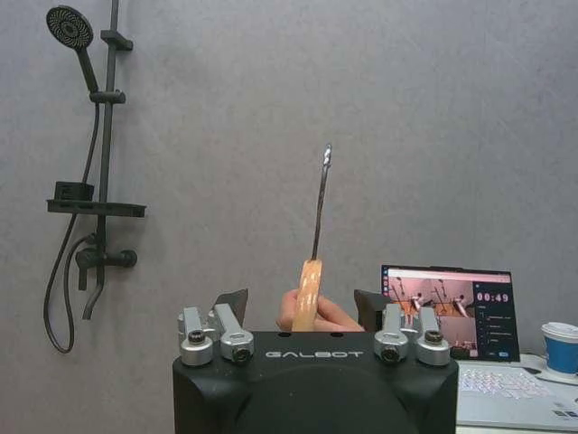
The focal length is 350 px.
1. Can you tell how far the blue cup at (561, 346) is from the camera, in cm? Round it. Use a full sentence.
The blue cup at (561, 346) has a depth from the camera of 88cm.
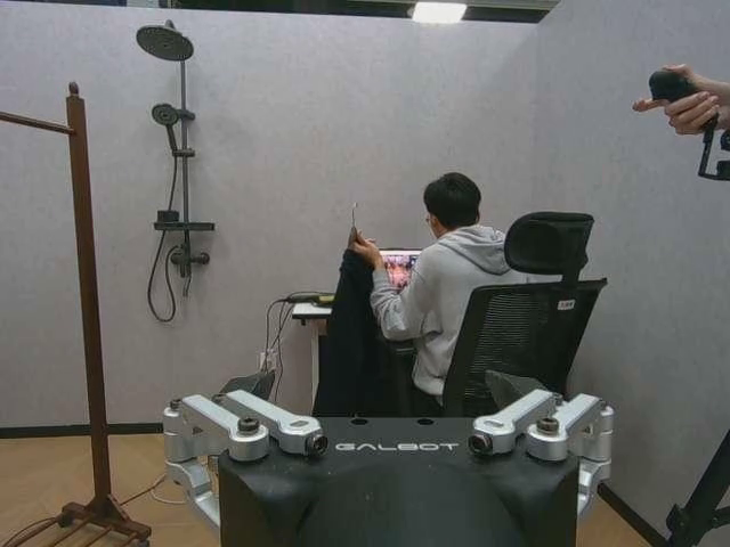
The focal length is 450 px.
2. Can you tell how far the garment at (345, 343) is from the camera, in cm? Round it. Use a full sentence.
The garment at (345, 343) has a depth from the camera of 147cm.
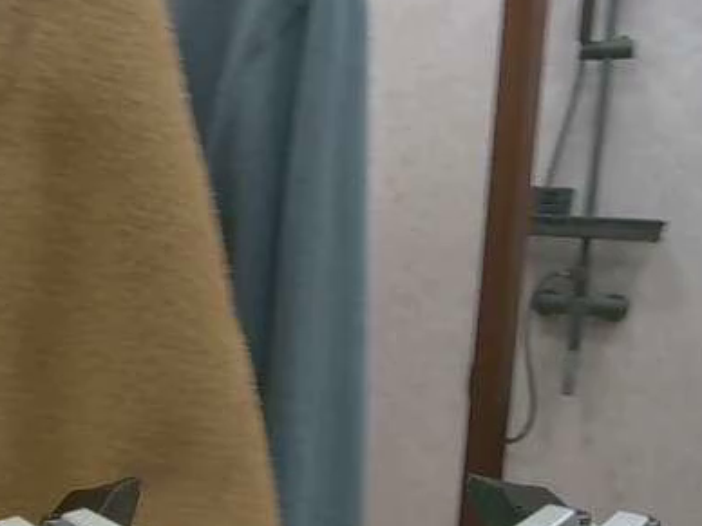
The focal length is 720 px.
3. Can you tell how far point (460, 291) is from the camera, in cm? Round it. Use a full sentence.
Point (460, 291) has a depth from the camera of 166cm.
